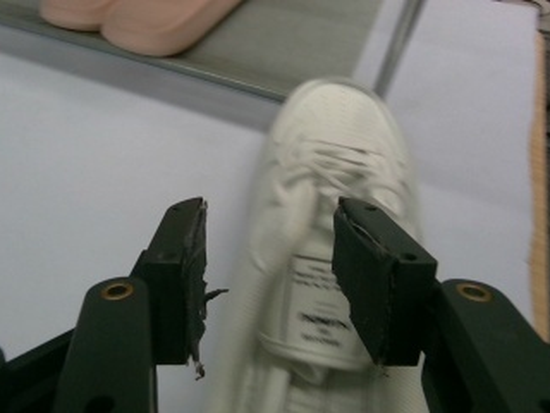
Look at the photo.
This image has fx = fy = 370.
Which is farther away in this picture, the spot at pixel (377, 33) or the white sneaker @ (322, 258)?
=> The spot at pixel (377, 33).
